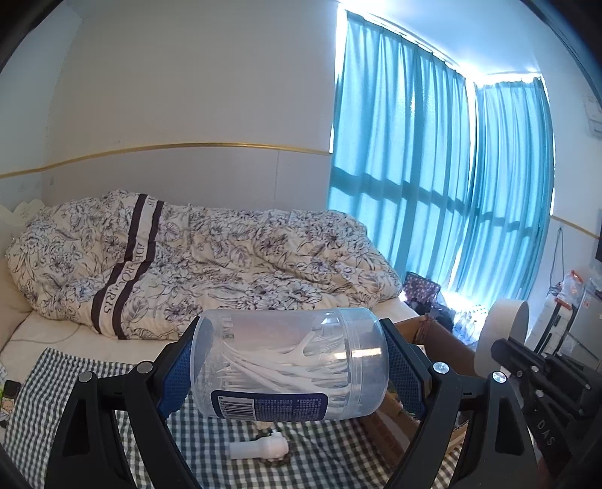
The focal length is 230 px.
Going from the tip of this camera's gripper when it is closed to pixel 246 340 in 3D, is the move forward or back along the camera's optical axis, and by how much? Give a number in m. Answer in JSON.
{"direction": "back", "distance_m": 0.034}

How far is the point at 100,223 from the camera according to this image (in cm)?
68.7

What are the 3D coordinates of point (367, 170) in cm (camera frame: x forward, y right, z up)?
(148.5, 52.7, 61.8)

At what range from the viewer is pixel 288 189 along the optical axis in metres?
1.33

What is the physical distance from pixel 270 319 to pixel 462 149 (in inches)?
95.29

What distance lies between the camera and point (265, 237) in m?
0.90

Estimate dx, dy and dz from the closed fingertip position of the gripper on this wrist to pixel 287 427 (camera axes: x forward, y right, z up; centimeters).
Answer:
(22.6, -0.8, -28.6)

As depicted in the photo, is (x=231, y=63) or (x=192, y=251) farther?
(x=231, y=63)

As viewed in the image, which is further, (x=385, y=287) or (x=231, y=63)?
(x=231, y=63)

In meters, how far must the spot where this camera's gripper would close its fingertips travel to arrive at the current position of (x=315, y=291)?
0.58

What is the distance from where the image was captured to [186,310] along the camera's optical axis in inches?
23.31

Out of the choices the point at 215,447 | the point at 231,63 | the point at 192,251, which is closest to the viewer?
the point at 215,447

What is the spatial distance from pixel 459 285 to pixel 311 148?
2.05 meters

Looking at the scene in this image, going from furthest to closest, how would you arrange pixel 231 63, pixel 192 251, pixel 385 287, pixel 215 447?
pixel 231 63 > pixel 192 251 > pixel 385 287 > pixel 215 447

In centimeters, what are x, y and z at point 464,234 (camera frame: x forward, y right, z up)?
(188.3, 177.1, 24.4)

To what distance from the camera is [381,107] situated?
1312 millimetres

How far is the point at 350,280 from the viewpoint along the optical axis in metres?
0.72

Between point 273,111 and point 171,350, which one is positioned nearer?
point 171,350

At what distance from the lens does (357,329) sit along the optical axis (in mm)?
102

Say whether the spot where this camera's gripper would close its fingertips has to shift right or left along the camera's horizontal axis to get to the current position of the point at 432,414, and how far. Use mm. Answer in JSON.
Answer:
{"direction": "right", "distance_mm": 43}

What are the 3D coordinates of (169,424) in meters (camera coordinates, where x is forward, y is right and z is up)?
(0.316, -0.236, -0.322)

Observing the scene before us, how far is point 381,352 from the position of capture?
94 mm

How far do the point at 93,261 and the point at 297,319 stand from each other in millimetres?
937

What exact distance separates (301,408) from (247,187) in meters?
1.29

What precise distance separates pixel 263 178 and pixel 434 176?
1459mm

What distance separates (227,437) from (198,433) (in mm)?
58

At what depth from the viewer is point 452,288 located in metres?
2.04
